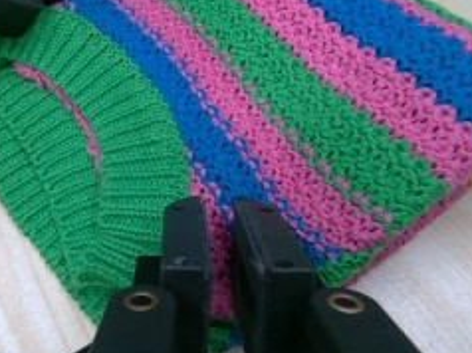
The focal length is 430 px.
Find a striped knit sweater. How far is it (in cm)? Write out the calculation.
Location: (280, 86)
Endpoints: (18, 223), (431, 4)
Size in the image = sqrt((431 - 18)^2 + (223 - 4)^2) = 467 px
Actual size ≈ 11.6 cm
Distance = focal length * actual size / size in the image = 430 * 11.6 / 467 = 10.7 cm
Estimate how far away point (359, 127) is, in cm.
9.5
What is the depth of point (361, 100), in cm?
9.7
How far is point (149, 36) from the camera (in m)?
0.129
